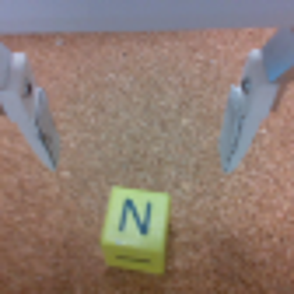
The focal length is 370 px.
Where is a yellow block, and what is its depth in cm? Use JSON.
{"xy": [134, 225], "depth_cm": 20.2}
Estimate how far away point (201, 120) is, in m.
0.290
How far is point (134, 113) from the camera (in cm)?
29.4
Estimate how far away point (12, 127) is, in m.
0.286
